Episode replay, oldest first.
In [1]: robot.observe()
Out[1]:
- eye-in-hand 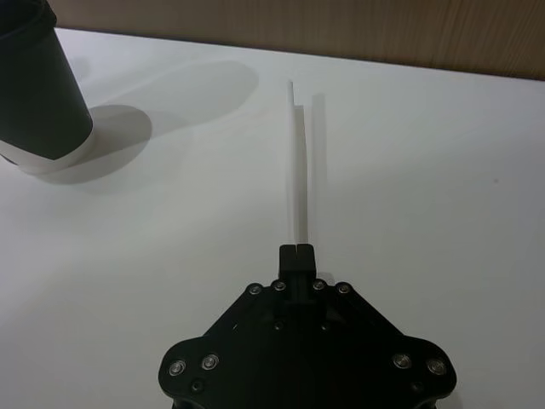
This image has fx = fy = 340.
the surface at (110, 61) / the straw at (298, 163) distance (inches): 9.7
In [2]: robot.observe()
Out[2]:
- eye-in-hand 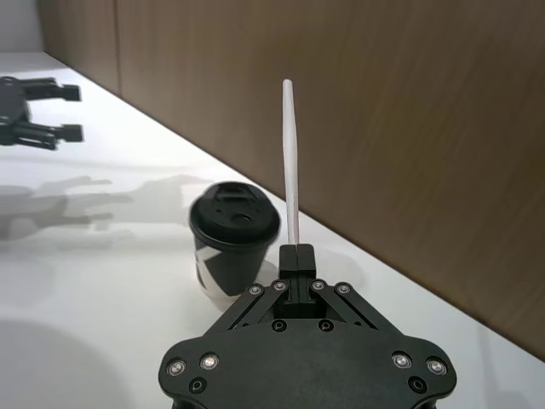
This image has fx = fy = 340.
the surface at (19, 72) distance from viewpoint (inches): 30.1
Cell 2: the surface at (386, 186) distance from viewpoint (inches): 16.4
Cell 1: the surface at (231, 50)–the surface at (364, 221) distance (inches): 9.4
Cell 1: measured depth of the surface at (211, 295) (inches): 7.4
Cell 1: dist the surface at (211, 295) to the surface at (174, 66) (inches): 9.8
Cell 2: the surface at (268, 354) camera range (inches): 4.2
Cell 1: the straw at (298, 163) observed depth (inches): 9.7
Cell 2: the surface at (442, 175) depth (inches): 14.5
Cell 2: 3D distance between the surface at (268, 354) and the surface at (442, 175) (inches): 13.1
